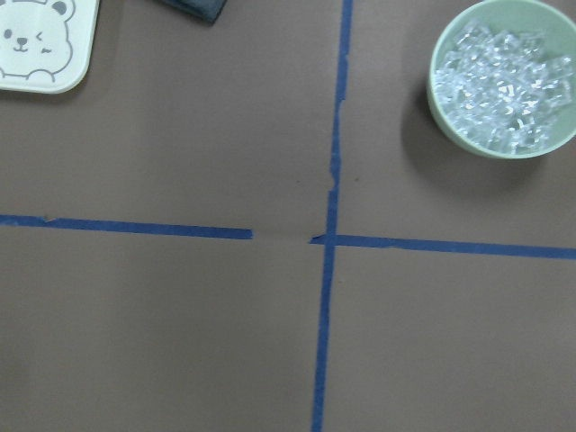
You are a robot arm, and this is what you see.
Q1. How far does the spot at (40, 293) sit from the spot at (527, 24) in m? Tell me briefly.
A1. Roughly 0.497 meters.

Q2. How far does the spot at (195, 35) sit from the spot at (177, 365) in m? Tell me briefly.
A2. Roughly 0.313 meters.

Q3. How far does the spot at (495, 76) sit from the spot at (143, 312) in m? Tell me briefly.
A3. Roughly 0.378 meters.

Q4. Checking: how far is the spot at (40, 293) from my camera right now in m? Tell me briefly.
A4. Approximately 0.385 meters.

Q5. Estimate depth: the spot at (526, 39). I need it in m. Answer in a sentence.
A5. The depth is 0.360 meters.

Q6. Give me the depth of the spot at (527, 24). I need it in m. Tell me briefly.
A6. Maybe 0.357 meters.

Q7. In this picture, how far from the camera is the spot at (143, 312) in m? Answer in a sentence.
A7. Its depth is about 0.382 meters.

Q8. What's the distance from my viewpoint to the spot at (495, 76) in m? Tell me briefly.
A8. 0.361 meters, roughly.

